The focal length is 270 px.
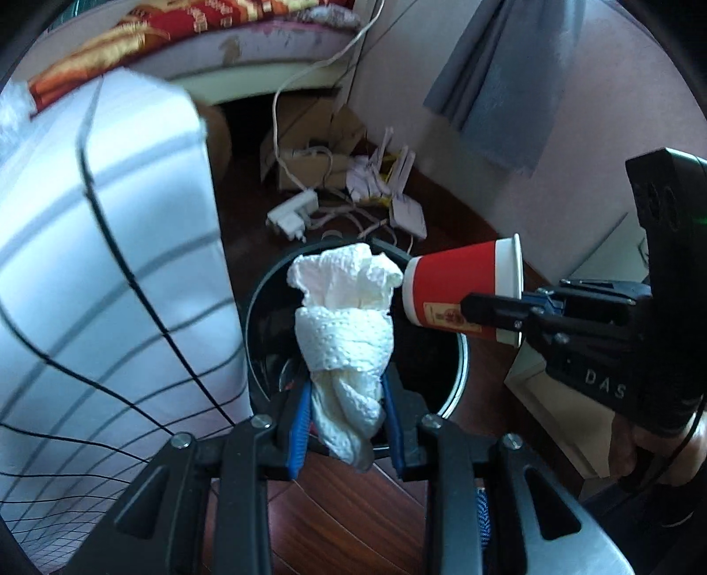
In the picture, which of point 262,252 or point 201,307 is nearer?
point 201,307

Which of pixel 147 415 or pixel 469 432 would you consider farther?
pixel 469 432

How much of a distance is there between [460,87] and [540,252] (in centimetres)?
51.7

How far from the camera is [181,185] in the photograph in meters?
0.066

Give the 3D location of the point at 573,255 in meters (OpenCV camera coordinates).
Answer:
(0.656, -0.134, 0.568)

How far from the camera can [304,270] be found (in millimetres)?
122

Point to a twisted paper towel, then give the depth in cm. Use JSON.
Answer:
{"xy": [349, 327], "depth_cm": 10.6}

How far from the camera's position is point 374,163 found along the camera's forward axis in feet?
2.728

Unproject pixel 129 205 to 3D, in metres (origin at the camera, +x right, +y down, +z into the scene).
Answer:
(-0.062, -0.028, 0.055)

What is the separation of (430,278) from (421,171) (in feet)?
2.563

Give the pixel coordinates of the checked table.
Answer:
(110, 248)

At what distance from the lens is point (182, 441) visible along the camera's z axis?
6.4 cm

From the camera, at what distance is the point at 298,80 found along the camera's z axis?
0.594m

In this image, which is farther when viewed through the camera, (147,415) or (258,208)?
(258,208)

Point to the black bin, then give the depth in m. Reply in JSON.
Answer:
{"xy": [260, 319], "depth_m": 0.286}

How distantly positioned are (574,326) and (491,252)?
0.237 ft

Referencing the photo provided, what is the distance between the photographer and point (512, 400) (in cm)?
52.2

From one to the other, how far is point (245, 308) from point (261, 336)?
0.057 m

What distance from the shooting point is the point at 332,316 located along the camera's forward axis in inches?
4.28

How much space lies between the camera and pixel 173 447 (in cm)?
6.0
